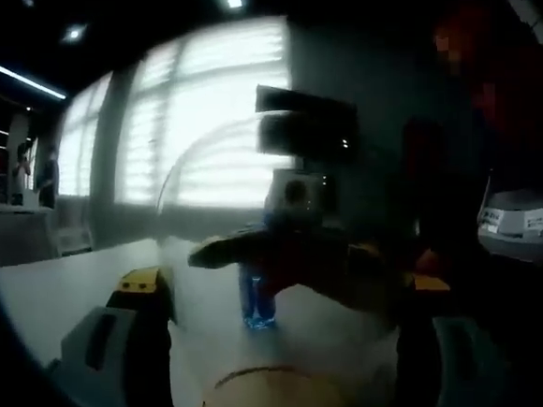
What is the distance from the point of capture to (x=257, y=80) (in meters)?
1.328

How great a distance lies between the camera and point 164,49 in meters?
1.499

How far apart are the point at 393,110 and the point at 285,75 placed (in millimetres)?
854

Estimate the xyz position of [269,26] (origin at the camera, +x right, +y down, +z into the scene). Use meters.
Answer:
(-0.060, -1.646, 1.304)

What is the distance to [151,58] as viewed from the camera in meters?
1.525

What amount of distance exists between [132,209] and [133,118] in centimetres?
92.4

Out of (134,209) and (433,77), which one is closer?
(433,77)

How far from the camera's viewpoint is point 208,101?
55.07 inches

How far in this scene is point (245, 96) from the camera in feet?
4.418

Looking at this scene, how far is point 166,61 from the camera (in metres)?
1.486

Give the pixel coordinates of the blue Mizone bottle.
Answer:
(258, 294)

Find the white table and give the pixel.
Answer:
(65, 289)

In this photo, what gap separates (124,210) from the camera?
1557 millimetres

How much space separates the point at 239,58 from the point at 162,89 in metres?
0.813

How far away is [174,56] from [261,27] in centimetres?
95.5

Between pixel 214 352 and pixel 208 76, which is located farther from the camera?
pixel 208 76

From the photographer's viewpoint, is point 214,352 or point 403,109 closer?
point 214,352

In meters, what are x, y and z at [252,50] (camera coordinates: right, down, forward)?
(-0.193, -1.307, 1.334)

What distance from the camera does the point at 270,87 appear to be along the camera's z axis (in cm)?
86.3
